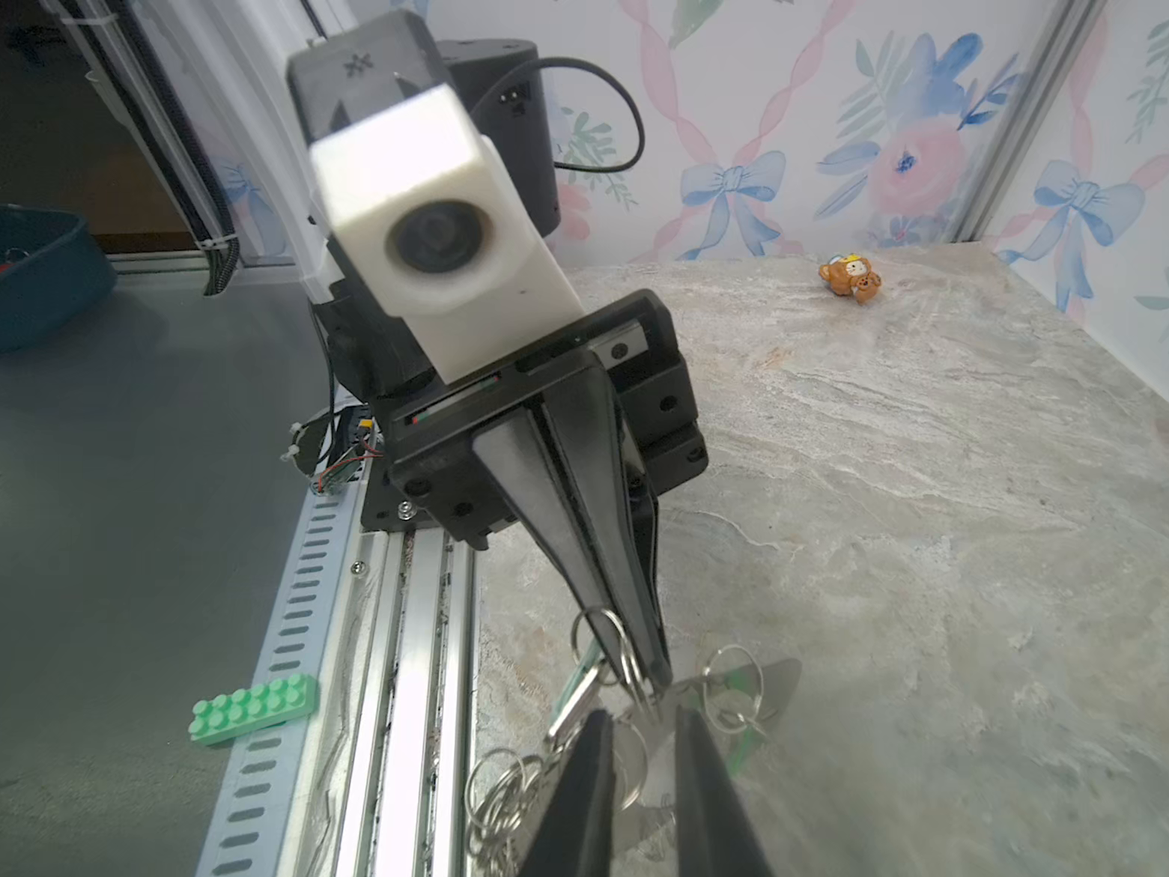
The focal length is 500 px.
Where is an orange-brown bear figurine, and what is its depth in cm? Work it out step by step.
Location: (851, 280)
Opposite edges: (836, 256), (867, 301)
Apparent span = sqrt((867 - 836)^2 + (301 - 256)^2) = 55 px
True span: about 6.4 cm
Distance from the camera = focal length * true span / apparent span = 500 * 6.4 / 55 = 58.2 cm
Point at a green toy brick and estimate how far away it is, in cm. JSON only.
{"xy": [252, 707], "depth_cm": 29.7}
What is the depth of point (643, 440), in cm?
19.2
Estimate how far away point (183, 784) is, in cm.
28.7
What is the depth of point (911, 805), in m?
0.30
